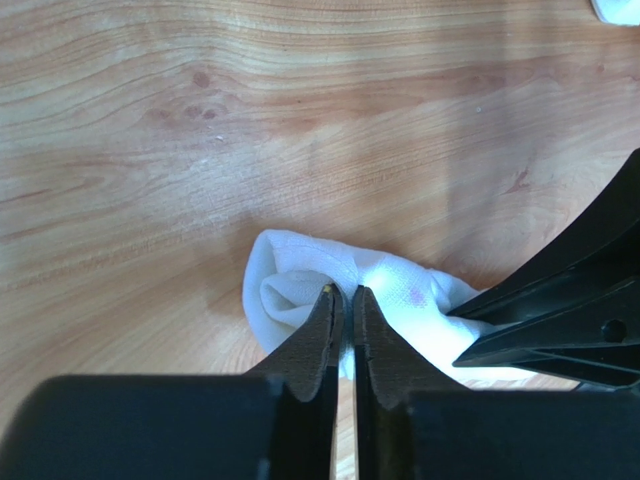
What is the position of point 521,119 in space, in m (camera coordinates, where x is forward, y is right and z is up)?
(0.245, 0.117, 0.071)

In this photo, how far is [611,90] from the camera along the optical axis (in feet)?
0.97

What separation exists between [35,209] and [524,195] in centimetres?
24.8

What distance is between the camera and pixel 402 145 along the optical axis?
0.657 feet

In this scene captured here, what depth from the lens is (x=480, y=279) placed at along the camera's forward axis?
25.4cm

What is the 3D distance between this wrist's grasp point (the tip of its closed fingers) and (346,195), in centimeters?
5.6

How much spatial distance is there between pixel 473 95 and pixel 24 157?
193 mm

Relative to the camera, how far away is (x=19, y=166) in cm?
12.6

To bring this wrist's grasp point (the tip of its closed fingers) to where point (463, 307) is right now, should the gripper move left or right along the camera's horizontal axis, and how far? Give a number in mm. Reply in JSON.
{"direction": "right", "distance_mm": 57}

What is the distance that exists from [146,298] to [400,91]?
0.14m

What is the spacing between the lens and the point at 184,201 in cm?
15.2

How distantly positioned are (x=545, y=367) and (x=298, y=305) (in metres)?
0.13

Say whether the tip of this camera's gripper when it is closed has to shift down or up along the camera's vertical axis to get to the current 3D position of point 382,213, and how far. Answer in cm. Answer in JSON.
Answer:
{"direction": "up", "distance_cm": 3.3}

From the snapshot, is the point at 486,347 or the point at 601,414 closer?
the point at 601,414

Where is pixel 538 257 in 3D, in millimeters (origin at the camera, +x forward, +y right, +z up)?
(175, 92, -7)

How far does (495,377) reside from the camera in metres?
0.27

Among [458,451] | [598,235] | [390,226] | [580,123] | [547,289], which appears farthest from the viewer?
[580,123]

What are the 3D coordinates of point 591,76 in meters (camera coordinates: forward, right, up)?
(0.279, 0.184, 0.111)

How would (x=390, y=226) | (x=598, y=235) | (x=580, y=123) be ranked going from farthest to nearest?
(x=580, y=123), (x=390, y=226), (x=598, y=235)

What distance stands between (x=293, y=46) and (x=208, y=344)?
116mm

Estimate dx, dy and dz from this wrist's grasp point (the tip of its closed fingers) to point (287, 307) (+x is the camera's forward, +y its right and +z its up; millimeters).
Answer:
(7, -21, -3)

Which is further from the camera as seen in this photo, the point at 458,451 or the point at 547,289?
the point at 547,289

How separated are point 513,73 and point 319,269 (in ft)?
0.56

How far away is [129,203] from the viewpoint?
143 mm

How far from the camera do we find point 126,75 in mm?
135

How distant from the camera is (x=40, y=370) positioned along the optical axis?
0.14 m

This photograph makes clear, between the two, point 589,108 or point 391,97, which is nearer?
point 391,97
